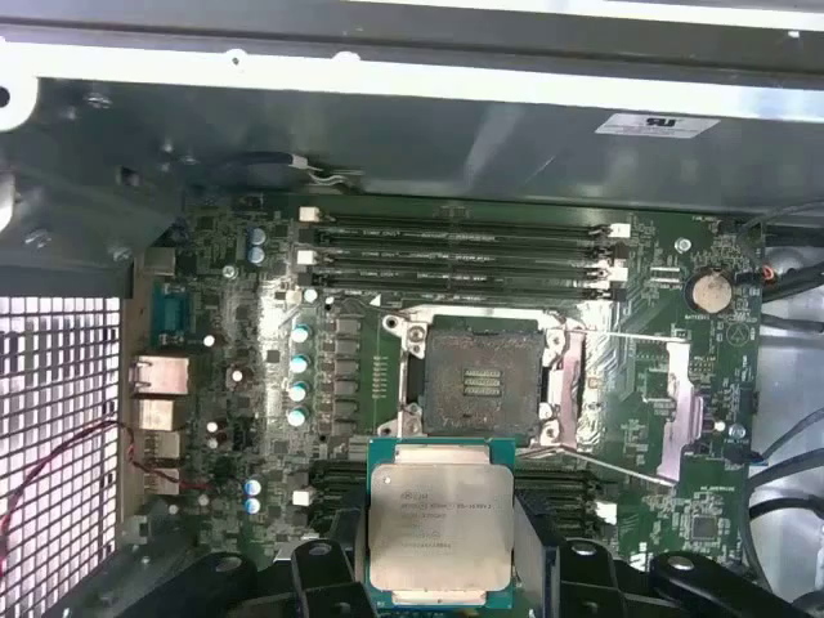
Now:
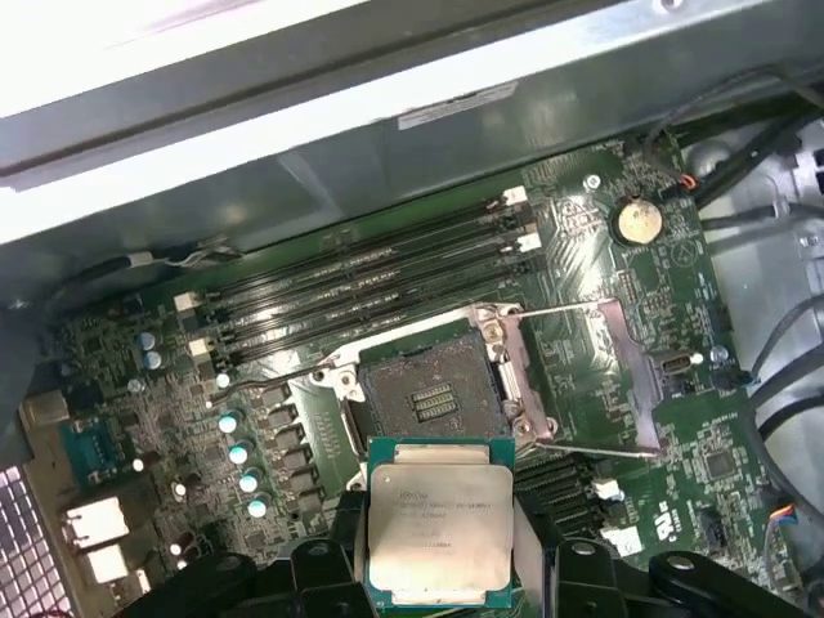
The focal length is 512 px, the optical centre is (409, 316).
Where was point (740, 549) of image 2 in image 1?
hidden
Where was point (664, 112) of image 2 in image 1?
[767, 208]
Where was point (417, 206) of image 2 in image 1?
[530, 210]
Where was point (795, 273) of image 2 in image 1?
[819, 388]
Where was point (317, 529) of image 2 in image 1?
[338, 457]
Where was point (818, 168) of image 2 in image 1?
out of view
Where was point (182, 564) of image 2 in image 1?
[213, 442]
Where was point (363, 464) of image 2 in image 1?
[402, 413]
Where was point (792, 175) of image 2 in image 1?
out of view
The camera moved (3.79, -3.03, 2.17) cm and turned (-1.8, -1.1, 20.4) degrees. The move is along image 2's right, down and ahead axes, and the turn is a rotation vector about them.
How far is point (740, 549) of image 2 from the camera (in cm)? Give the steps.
Match in image 1: hidden, so can't triangulate
Estimated depth: about 24.6 cm
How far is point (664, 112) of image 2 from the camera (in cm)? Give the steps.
Match in image 1: (767, 208)
Lens distortion: small
With the camera's turn undone = (767, 208) rotated by (1.8, 1.1, -20.4) degrees = (721, 67)
Disparity in x = 721 - 664 = 57 px
Pixels from centre = 721 - 409 = 312 px
Depth = (focal length * move right - pixels from centre * move ahead) / disparity = (512 * 3.79 - 312 * 2.17) / 57 = (1940.48 - 677.04) / 57 = 1263.44 / 57 = 22.2 cm
